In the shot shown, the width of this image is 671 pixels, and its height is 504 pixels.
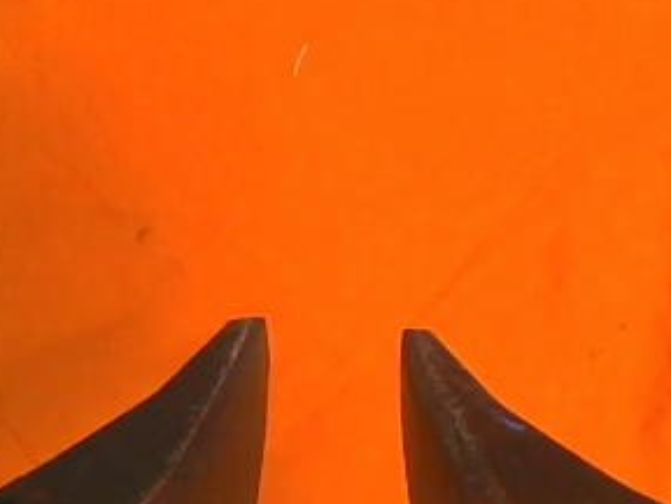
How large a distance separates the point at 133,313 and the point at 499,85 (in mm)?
99

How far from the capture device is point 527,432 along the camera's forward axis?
9.9 cm

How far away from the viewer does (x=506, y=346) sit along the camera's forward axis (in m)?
0.230

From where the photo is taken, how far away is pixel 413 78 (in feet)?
0.680

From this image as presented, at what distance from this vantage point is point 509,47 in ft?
0.688

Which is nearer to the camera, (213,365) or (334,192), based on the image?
(213,365)

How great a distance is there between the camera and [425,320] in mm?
224

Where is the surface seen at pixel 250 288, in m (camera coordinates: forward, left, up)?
(0.214, 0.020, -0.008)

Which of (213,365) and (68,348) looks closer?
(213,365)

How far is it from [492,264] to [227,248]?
6.5 centimetres

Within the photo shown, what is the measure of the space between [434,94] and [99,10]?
0.076 m

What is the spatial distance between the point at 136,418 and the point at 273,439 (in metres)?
0.127

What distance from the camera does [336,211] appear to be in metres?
0.212

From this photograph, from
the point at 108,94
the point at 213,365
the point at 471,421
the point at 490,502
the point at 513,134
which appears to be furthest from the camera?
the point at 513,134

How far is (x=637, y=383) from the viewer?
9.45 inches

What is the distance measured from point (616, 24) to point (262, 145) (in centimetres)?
8.8

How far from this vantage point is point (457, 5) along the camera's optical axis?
0.672ft

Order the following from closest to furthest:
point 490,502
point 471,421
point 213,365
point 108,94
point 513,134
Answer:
point 490,502 < point 471,421 < point 213,365 < point 108,94 < point 513,134

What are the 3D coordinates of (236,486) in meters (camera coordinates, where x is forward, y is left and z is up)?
(0.111, 0.012, -0.028)

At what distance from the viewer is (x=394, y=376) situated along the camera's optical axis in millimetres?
227

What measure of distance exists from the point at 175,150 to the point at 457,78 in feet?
0.217

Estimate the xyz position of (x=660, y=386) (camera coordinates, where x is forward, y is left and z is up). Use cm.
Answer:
(24.2, -8.6, -3.5)

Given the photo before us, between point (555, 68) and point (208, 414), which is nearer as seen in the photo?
point (208, 414)
